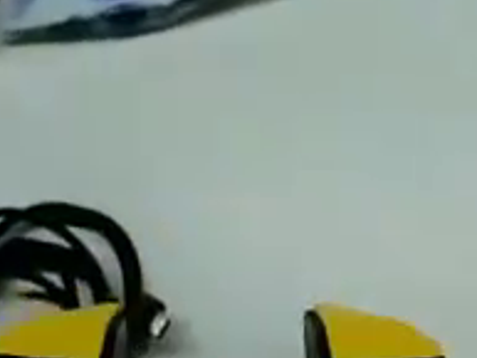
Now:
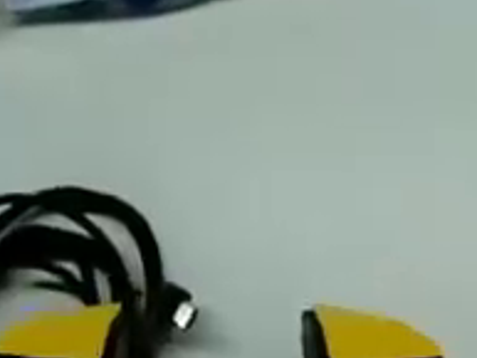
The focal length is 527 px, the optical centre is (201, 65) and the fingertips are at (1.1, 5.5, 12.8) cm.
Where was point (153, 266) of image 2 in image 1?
[132, 276]
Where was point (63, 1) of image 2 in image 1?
[51, 21]
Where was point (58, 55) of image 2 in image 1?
[47, 73]
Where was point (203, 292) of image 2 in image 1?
[180, 302]
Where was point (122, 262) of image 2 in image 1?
[102, 274]
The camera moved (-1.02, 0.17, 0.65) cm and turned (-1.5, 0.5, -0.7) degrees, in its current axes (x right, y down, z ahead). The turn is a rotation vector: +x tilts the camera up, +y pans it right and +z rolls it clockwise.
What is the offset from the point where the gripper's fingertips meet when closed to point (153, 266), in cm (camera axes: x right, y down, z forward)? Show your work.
Same point in image 1: (132, 276)
Lens distortion: too large to triangulate
Depth ≈ 17.3 cm
Right of the camera ≈ -1.7 cm
Down from the camera ≈ 7.0 cm
From the fingertips = (right, down, depth) - fingertips = (-1.7, 7.0, 17.3) - (1.1, 5.5, 12.8) = (-2.8, 1.5, 4.5) cm
Between the fingers? no
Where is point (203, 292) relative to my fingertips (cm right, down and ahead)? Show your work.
Same point in image 1: (180, 302)
Lens distortion: significant, but it mostly cancels in the depth
Corrected for the turn = (180, 302) rotated by (1.5, -0.5, 0.7) degrees = (173, 285)
Shift in x = 173 - 203 = -30 px
Pixels from centre = 173 - 201 = -28 px
Depth = (focal length · move right - pixels from centre · move ahead) / shift = (527 · (-1.02) - (-28) · 0.65) / (-30) = (-537.54 - (-18.2)) / (-30) = -519.34 / (-30) = 17.3 cm
Right of the camera ≈ 0.1 cm
Down from the camera ≈ 8.0 cm
From the fingertips = (right, down, depth) - fingertips = (0.1, 8.0, 17.3) - (1.1, 5.5, 12.8) = (-1.0, 2.5, 4.5) cm
Between the fingers? no
